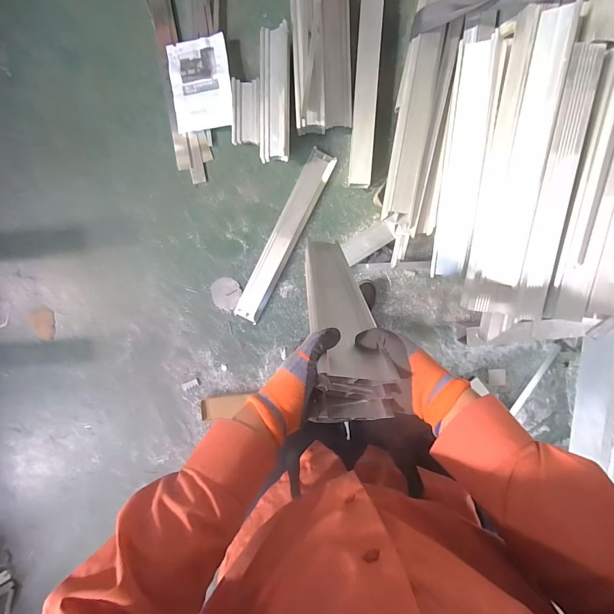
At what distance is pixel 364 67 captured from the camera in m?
1.231

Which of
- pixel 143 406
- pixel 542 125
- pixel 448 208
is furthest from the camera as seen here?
pixel 143 406

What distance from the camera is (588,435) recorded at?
1.182 m

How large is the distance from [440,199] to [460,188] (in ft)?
0.224

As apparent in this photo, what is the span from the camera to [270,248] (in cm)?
133.0

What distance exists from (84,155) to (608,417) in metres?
2.058

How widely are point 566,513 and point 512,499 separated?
0.136ft

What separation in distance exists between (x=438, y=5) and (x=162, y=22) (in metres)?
0.968

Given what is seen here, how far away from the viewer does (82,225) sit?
137.8cm

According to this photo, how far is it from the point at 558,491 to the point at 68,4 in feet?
6.484

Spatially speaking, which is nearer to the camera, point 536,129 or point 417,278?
point 536,129

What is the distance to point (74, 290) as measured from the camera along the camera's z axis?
54.63 inches

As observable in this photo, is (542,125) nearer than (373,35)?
Yes

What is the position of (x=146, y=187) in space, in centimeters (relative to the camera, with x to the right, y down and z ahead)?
(-61.8, -45.9, 134.5)

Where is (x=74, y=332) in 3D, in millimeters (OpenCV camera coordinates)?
(-947, 104, 1424)

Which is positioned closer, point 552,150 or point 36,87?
point 552,150

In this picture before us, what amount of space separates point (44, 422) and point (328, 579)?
1666 mm

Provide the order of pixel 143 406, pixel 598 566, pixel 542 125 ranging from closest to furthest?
pixel 598 566, pixel 542 125, pixel 143 406

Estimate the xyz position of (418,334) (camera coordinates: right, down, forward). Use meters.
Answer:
(0.436, 0.108, 1.363)

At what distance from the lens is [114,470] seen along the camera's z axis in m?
1.549

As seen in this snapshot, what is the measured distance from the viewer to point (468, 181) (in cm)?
105.6

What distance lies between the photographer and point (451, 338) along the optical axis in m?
1.352

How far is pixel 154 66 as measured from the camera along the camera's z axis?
128.2 cm
